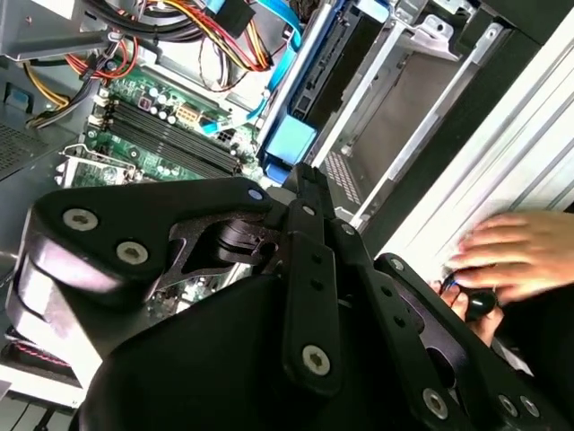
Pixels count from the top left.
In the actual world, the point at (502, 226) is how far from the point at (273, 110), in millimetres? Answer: 330 mm
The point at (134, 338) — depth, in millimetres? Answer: 62 mm
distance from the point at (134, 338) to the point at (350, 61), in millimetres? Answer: 187 mm
